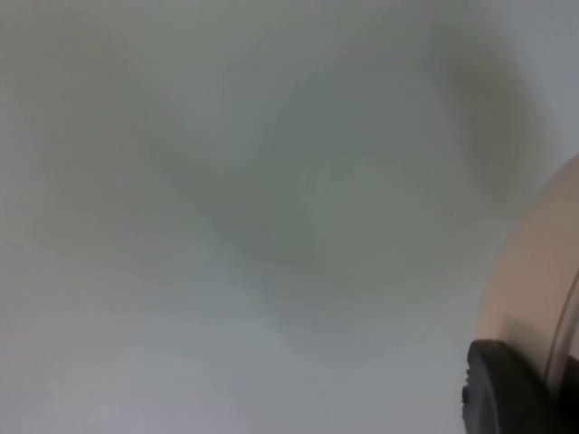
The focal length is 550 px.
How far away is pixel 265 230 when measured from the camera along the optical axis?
25.6 cm

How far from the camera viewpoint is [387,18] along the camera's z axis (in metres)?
0.243

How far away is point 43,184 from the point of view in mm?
246

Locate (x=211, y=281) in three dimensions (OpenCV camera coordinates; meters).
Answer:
(-0.038, 0.026, 0.259)

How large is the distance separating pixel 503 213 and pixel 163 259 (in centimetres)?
16.0

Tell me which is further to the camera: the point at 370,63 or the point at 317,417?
the point at 317,417

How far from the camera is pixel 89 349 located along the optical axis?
0.855ft

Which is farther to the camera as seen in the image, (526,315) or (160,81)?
(160,81)

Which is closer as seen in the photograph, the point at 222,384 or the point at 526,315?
the point at 526,315

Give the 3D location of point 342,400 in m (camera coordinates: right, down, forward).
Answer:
(0.024, 0.086, 0.274)

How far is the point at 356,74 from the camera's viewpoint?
0.807ft

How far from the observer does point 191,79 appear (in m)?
0.242

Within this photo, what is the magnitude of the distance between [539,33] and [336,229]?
12.5 cm

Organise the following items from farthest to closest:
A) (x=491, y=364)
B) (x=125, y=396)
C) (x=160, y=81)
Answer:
(x=125, y=396) → (x=160, y=81) → (x=491, y=364)

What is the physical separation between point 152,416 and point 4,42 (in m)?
0.180

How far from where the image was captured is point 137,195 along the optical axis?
9.81 inches

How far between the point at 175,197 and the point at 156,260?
0.031 metres

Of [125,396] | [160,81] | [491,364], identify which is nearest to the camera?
[491,364]

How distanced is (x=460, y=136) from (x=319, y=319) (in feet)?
0.352

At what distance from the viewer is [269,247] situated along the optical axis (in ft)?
0.845

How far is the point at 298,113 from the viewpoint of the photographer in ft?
0.811

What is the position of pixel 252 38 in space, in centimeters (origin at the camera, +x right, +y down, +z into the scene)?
(-1.7, -8.1, 24.0)

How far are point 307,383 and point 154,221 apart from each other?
0.107m
